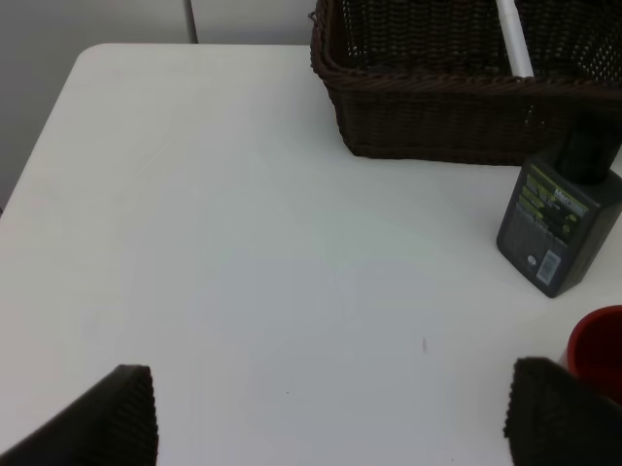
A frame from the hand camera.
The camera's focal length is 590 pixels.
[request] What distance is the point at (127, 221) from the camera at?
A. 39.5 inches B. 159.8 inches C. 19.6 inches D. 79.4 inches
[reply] C
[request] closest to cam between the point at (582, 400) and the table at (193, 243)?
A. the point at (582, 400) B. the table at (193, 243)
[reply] A
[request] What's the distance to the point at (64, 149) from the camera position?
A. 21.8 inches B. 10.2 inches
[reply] A
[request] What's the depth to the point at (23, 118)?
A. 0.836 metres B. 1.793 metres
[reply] A
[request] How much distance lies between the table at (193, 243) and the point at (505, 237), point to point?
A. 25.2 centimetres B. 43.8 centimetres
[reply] A
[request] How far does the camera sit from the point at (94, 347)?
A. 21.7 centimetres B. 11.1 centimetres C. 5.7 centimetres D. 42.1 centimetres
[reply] D
